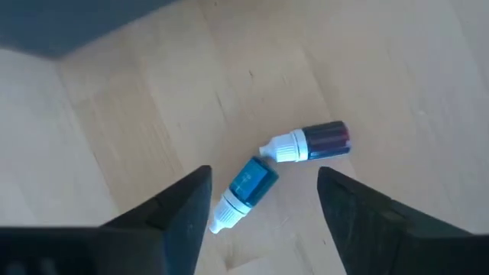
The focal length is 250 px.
From the camera's view, can you rule out the red-capped food coloring bottle seen at [318, 141] being to the left of the white cap seen at [231, 209]?
[a] yes
[b] no
Answer:
[a]
With x increasing toward the image's left edge, which of the white cap seen at [231, 209] or the red-capped food coloring bottle seen at [318, 141] has the smaller x?
[a] the white cap
[b] the red-capped food coloring bottle
Answer:
[b]
